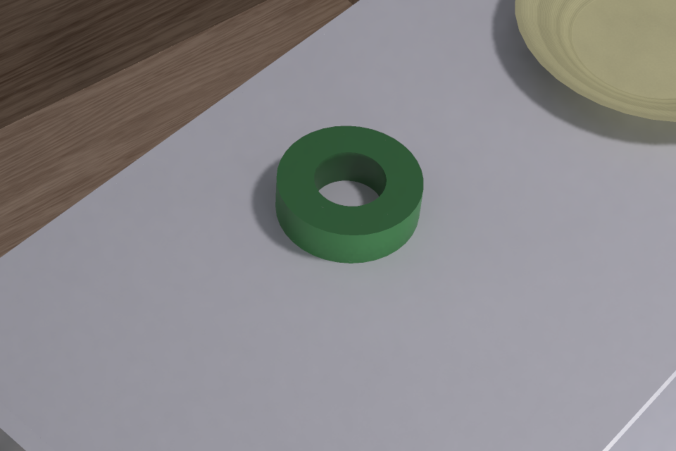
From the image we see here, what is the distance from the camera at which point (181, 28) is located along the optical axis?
105.02 inches

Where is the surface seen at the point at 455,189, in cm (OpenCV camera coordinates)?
(5.4, -1.6, 67.3)

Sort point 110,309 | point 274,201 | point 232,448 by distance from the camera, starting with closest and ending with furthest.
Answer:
1. point 232,448
2. point 110,309
3. point 274,201

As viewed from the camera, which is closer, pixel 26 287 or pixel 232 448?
pixel 232 448

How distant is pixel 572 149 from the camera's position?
694mm

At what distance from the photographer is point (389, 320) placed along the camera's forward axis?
2.043ft

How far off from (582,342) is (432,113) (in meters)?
0.144

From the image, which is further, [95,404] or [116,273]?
[116,273]

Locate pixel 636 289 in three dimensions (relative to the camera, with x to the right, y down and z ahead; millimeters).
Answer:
(130, 28, 641)

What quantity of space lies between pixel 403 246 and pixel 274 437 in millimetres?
113

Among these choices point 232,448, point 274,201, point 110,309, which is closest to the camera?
point 232,448

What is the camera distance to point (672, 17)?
753 mm

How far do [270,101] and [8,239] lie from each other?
55.3 cm

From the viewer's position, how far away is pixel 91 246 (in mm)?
640

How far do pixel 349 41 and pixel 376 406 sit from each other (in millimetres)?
215

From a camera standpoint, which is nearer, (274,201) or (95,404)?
(95,404)

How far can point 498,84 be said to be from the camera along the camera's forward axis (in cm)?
71.9

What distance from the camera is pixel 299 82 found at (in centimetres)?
71.3

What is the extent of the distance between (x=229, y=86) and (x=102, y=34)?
4.511 ft

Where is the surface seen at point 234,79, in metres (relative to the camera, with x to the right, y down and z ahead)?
(-0.093, -0.131, 1.332)

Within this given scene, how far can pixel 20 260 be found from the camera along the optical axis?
0.632m

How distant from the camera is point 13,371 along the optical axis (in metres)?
0.595

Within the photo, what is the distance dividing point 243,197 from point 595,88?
0.583 feet
